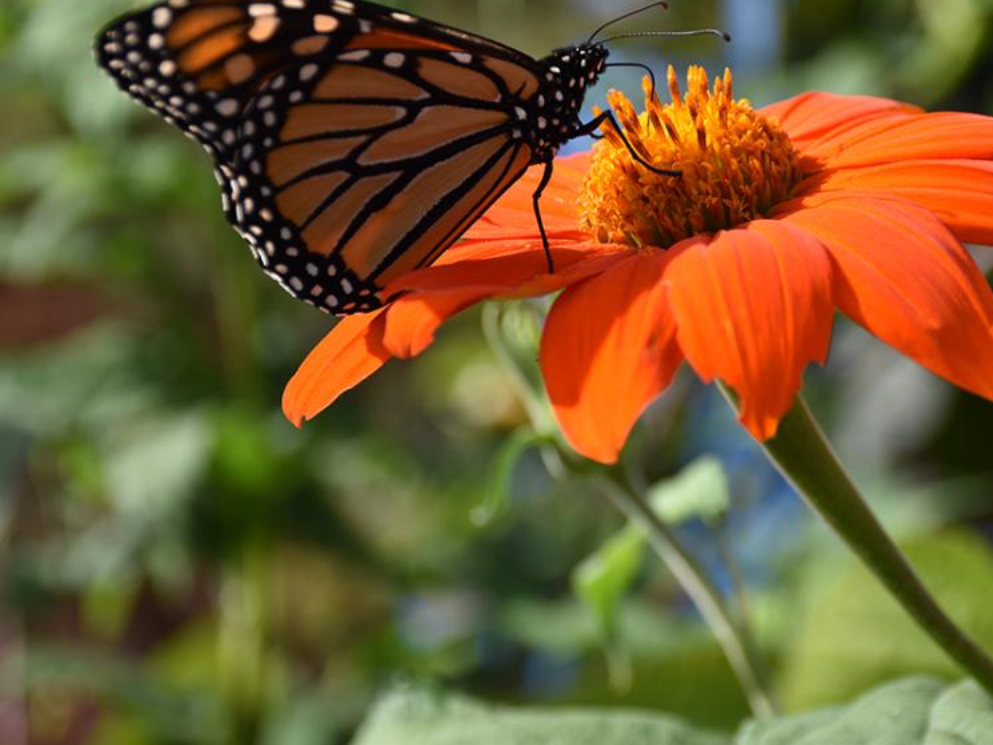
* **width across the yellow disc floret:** 2 cm
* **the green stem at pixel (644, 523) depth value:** 26 cm
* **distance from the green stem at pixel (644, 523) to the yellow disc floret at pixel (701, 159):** 4 cm
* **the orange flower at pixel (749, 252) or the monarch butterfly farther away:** the monarch butterfly
